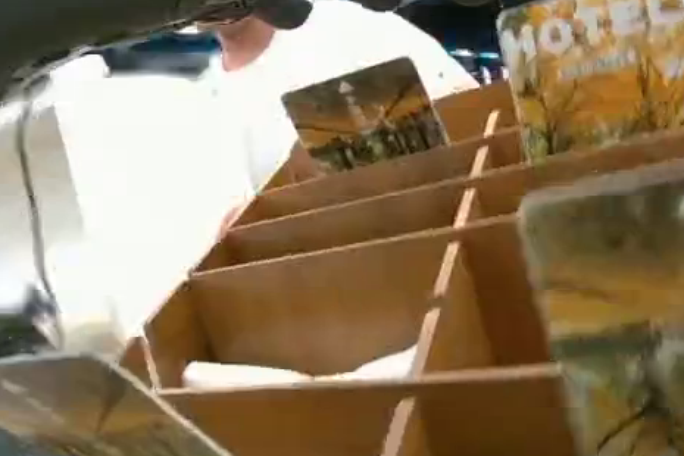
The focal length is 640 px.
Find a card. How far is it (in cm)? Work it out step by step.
Position in the image: (362, 115)
Opposite edges: (350, 74), (378, 161)
Span in the image = √((378 − 350)² + (161 − 74)²) = 91 px
Real span ≈ 3.2 cm
Depth = focal length × real span / span in the image = 640 × 3.2 / 91 = 22.5 cm
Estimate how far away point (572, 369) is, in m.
0.104
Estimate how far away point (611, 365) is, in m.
0.101
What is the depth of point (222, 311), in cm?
20.3
